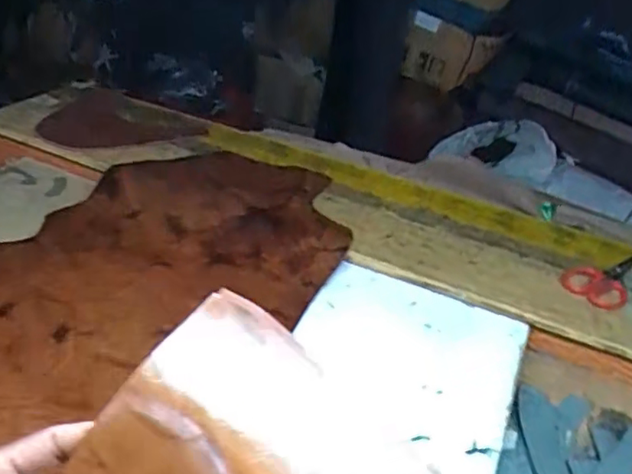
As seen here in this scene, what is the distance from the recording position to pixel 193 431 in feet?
0.99

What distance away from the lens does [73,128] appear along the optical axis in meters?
1.12

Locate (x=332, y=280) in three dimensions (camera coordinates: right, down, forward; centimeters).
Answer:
(2.3, 6.2, 87.1)

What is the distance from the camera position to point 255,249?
86.6cm

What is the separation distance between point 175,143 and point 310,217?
315 mm

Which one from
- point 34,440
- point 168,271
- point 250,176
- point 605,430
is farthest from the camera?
point 250,176

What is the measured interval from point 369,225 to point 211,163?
0.30 meters

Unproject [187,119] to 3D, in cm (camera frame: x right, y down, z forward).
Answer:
(-25.7, -23.4, 121.5)

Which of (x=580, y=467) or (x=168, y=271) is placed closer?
(x=580, y=467)

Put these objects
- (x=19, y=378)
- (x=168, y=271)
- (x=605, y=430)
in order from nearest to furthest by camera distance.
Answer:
(x=19, y=378) → (x=605, y=430) → (x=168, y=271)

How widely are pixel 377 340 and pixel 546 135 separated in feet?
6.13

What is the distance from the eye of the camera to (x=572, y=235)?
1.02 meters

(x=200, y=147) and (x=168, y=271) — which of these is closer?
(x=168, y=271)

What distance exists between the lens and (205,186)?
1008 millimetres

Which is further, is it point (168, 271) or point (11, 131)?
point (11, 131)

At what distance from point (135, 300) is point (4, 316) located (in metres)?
0.16

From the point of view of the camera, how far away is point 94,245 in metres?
0.89

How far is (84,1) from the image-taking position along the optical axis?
2541mm

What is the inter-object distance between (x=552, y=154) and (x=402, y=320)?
1.80m

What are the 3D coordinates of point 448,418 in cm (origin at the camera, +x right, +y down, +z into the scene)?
(15.1, 20.7, 69.7)

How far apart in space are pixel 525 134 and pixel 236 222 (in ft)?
5.96

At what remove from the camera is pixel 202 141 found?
1107 mm

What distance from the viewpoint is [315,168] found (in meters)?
1.11
